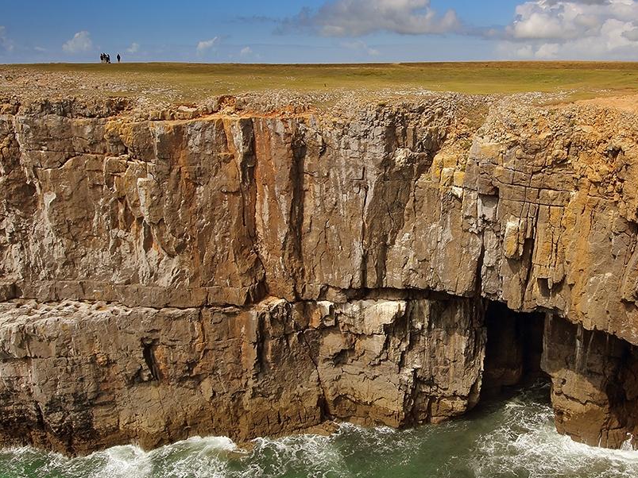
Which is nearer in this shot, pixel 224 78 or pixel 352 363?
pixel 352 363

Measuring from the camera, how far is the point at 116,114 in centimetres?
2799

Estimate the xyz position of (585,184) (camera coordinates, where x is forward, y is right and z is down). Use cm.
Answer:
(2193, 1049, -214)

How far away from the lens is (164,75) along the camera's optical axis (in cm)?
3713

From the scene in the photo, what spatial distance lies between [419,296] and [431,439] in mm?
6505

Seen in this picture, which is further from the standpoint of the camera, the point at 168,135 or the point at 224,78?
the point at 224,78

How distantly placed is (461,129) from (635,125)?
7.26 metres

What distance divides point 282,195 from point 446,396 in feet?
39.5

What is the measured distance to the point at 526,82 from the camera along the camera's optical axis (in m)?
32.6

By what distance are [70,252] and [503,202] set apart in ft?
61.5

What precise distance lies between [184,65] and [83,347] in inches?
986

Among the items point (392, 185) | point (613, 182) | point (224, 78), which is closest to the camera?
point (613, 182)

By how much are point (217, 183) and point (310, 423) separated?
1181 cm

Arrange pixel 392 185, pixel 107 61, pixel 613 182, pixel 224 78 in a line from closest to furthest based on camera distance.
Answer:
pixel 613 182 → pixel 392 185 → pixel 224 78 → pixel 107 61

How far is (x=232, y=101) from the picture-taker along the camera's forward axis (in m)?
28.7

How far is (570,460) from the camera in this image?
78.6ft

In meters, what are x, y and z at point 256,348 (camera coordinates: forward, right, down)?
(27.54, -2.59, 4.89)

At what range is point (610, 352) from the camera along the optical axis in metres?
24.1

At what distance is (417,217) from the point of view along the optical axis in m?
25.7

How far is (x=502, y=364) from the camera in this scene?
29.7m

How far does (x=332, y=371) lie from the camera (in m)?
28.3

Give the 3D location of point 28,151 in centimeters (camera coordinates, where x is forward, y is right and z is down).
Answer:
(2752, -1176, -367)
